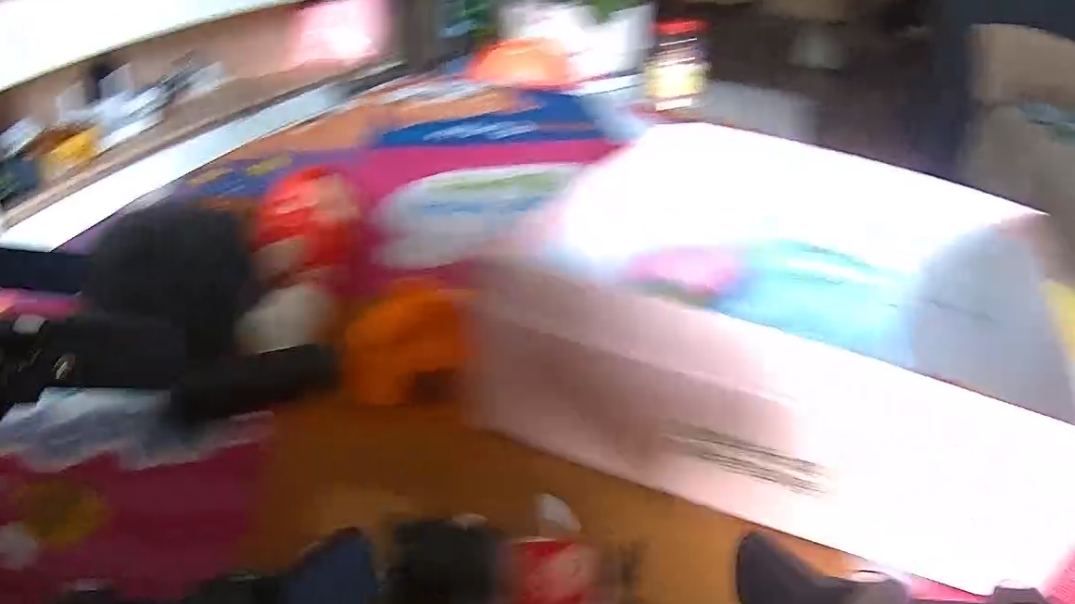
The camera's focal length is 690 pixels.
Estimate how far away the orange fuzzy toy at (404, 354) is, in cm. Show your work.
True size ≈ 4.8 cm
Edges: (404, 282), (404, 401)
Size in pixels = 401 − 282 = 119 px
Depth = focal length × true size / size in pixels = 690 × 4.8 / 119 = 27.8 cm
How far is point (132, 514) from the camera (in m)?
0.21
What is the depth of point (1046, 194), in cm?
99.0
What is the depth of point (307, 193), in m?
0.34
